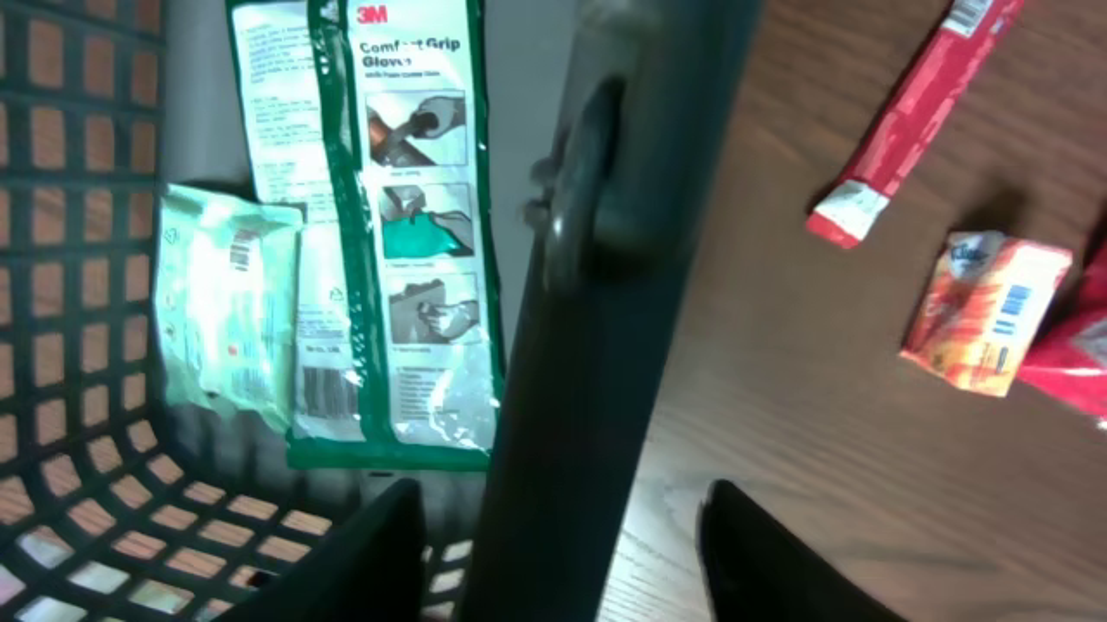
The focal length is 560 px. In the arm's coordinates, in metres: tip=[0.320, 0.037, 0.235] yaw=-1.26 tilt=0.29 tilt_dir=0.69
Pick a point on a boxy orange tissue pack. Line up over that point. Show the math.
Boxy orange tissue pack: at (997, 273)
Spot straight below the gripper: (601, 293)
Error right in the image ≈ 0.186 m
Error up in the image ≈ 0.023 m
Image right, in the arm's axes = (cos(yaw), sin(yaw)) = (cos(-1.26), sin(-1.26)) = (0.306, -0.952)
Image up, in the arm's axes = (-sin(yaw), cos(yaw)) = (0.952, 0.306)
Move = error right × image right + error up × image up = 0.186 × (0.306, -0.952) + 0.023 × (0.952, 0.306) = (0.079, -0.170) m
Goal = tip + move = (0.320, 0.037) + (0.079, -0.170) = (0.399, -0.133) m
Length of the move = √(0.079² + (-0.170)²) = 0.187 m
Lined up already (within 0.02 m)? 0.187 ≥ 0.02, so no
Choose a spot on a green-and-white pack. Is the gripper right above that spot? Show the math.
Green-and-white pack: at (225, 296)
Spot straight below the gripper: (601, 293)
Error right in the image ≈ -0.210 m
Error up in the image ≈ -0.002 m
Image right, in the arm's axes = (cos(yaw), sin(yaw)) = (cos(-1.26), sin(-1.26)) = (0.306, -0.952)
Image up, in the arm's axes = (-sin(yaw), cos(yaw)) = (0.952, 0.306)
Move = error right × image right + error up × image up = -0.210 × (0.306, -0.952) + (-0.002) × (0.952, 0.306) = (-0.066, 0.199) m
Goal = tip + move = (0.320, 0.037) + (-0.066, 0.199) = (0.254, 0.236) m
Length of the move = √((-0.066)² + 0.199²) = 0.210 m
Lined up (within 0.02 m)? 0.210 ≥ 0.02, so no
